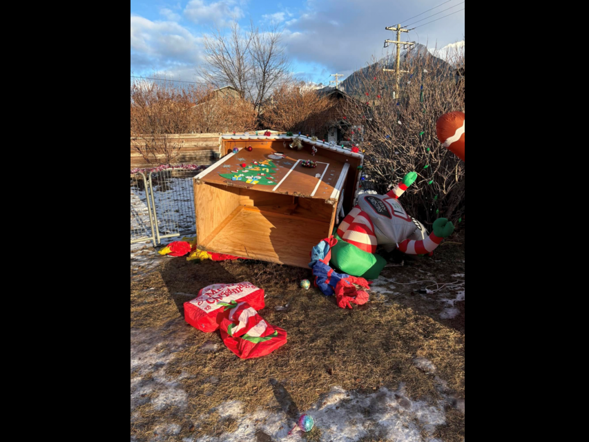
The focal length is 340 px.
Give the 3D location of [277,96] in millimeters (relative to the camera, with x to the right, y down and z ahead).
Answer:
(-1013, -7326, 19917)

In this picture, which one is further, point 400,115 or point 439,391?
point 400,115

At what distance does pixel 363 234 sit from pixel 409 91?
11.8 ft

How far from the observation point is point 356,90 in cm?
1016

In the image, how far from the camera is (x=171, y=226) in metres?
7.69

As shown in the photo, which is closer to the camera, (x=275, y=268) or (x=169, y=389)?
(x=169, y=389)

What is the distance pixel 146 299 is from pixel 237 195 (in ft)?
10.9

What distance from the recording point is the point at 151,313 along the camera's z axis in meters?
4.26

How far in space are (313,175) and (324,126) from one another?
15030 mm

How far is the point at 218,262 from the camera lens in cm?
576

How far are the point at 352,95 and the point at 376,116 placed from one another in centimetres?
363

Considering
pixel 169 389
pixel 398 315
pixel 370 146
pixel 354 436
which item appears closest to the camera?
pixel 354 436

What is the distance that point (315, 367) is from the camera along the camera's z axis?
10.8 feet

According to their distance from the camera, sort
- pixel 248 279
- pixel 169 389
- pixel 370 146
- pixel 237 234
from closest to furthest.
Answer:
pixel 169 389
pixel 248 279
pixel 237 234
pixel 370 146

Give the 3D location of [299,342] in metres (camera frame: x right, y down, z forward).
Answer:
(0.05, 1.32, 3.66)

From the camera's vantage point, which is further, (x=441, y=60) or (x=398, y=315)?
(x=441, y=60)

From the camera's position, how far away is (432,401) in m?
2.84

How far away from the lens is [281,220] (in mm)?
6979

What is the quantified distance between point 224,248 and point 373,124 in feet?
15.1

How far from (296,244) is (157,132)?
9754 mm

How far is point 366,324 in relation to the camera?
3.97 meters

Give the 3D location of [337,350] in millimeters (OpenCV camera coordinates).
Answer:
(445, 1344, 3512)

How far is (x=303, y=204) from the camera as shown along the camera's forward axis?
7741mm
